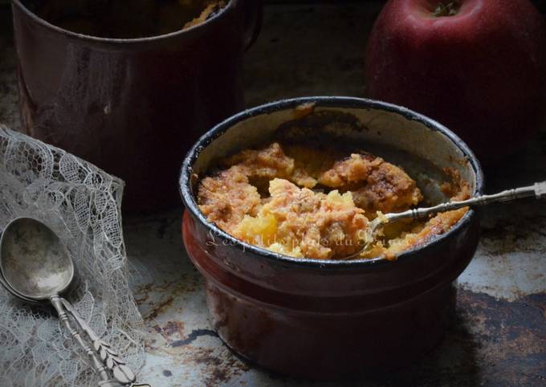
Operator: how far away is the point at (504, 291) from the camera in this shot
Answer in mm. Reply in plain English.
Robot: Seen from the camera, the point at (504, 291) lies at a depth of 588 mm.
Operator: Check whether the distance from the camera to the dark red baking dish at (319, 290) exceeds 800 mm. Yes or no?
Robot: no
Operator: Camera-to-ornate spoon handle at (80, 340) range? Answer in mm. Reply in plain English.
Robot: The photo places the ornate spoon handle at (80, 340) at a depth of 549 mm.
Operator: How far back from the lens is the crumble dessert at (318, 202)? Answer in mm. Reply in plain English.
Robot: The range from the camera to the crumble dessert at (318, 202) is 545 mm.
Operator: I'd like the distance from the camera to the point at (149, 201). Answer in mm. Reply in plain English.
Robot: The point at (149, 201) has a depth from the camera of 617 mm.
Operator: What distance is the point at (48, 83) from the camera at? Answer in mm. Reply in plain English.
Robot: From the lens, the point at (48, 83) is about 588 mm away.
Operator: Camera distance of the point at (73, 187)? Answer in mm. Reply in plain English.
Robot: From the viewpoint of this photo, the point at (73, 187) is 586 mm away.
